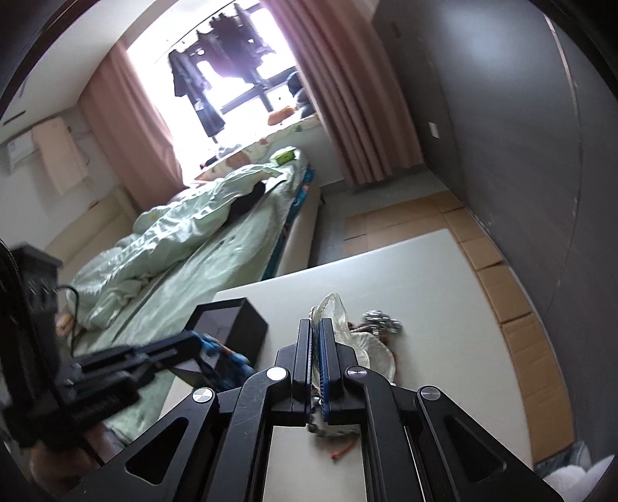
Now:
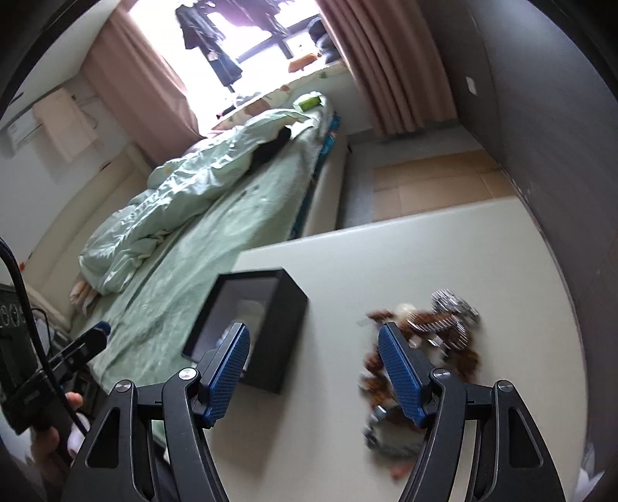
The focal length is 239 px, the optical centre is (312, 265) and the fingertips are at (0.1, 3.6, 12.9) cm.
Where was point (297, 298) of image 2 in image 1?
[257, 323]
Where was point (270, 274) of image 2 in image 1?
[236, 303]
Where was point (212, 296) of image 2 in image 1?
[190, 325]
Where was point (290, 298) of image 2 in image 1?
[251, 322]
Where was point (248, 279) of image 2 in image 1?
[219, 309]
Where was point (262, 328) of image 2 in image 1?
[226, 346]
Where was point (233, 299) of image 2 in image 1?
[208, 327]
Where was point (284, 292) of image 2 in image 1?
[245, 317]
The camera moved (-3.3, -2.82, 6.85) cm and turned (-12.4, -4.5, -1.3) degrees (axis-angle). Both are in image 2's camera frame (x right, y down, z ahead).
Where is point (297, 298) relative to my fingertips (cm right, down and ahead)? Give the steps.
Match in image 1: (257, 323)
Lens distortion: small
Corrected for the turn = (257, 323) rotated by (12.4, 4.5, 1.3) degrees = (277, 269)
Shift in y = 269 - 298 = -29 px
Pixels from centre = 269 - 265 = 4 px
Depth = (focal length × move down - pixels from centre × move ahead) / shift = (239 × (-2.82) - 4 × 6.85) / (-29) = (-673.98 - 27.4) / (-29) = -701.38 / (-29) = 24.2 cm
Right of the camera = (x - centre x) × depth / focal length = (297 - 312) × 24.2 / 239 = -1.5 cm
Down from the camera = (y - centre y) × depth / focal length = (298 - 265) × 24.2 / 239 = 3.3 cm
From the fingertips = (right, down, depth) - fingertips = (-1.5, 3.3, 24.2) - (0.1, 3.6, 12.9) = (-1.6, -0.3, 11.3) cm
If I closed now, would that point be between the fingertips? no
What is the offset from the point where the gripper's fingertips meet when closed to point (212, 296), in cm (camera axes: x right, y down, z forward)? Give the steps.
Match in image 1: (190, 325)
Lens distortion: too large to triangulate
Estimated depth ≈ 26.8 cm
Right of the camera ≈ -12.1 cm
Down from the camera ≈ 3.7 cm
From the fingertips = (right, down, depth) - fingertips = (-12.1, 3.7, 26.8) - (0.1, 3.6, 12.9) = (-12.2, 0.1, 13.9) cm
If I closed now, would that point be between the fingertips? no
